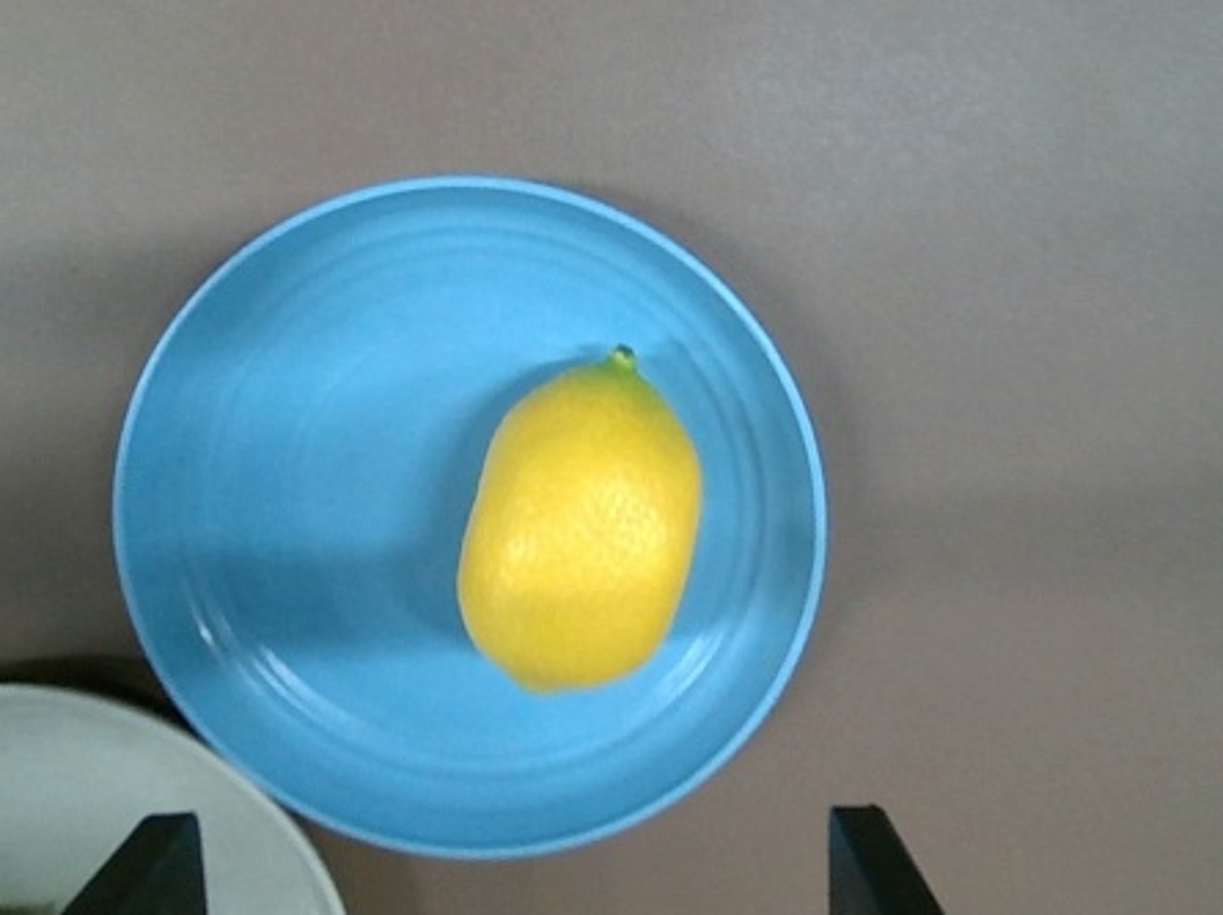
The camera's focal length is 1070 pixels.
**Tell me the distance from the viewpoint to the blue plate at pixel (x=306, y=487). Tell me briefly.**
Roughly 31.4 cm.

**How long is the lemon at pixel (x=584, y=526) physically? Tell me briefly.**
Roughly 9.0 cm.

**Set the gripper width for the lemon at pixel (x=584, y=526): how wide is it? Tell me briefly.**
5.6 cm, roughly.

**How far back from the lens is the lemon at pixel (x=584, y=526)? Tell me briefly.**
The lemon at pixel (x=584, y=526) sits about 25.8 cm away.

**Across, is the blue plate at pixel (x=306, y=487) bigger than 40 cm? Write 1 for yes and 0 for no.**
0

